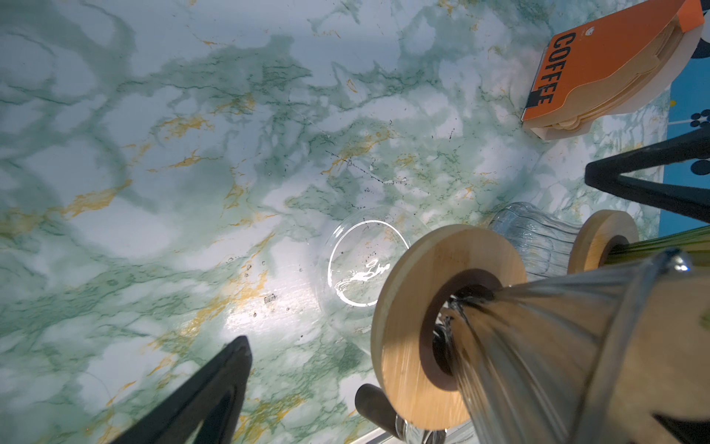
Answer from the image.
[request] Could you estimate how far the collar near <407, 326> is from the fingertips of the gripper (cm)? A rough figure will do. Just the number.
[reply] 3
